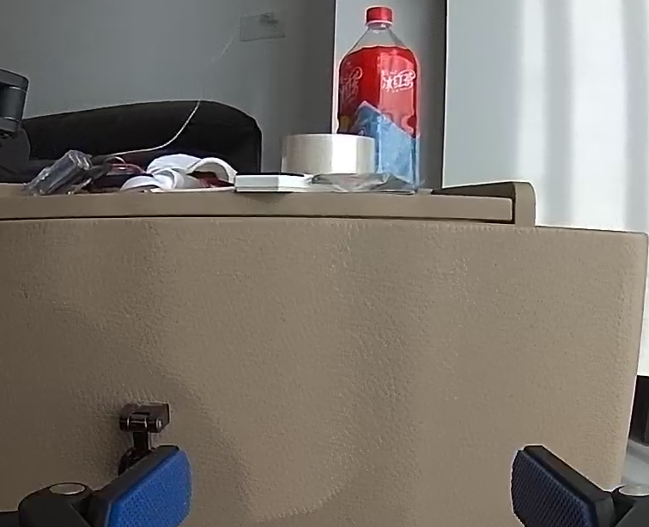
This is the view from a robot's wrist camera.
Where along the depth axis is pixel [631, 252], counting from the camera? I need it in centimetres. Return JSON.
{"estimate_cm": 23.7}
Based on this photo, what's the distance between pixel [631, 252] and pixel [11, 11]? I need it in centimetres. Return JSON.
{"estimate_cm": 283.5}
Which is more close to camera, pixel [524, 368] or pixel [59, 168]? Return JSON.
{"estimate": "pixel [524, 368]"}
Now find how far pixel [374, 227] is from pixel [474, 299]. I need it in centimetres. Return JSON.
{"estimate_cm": 4.7}
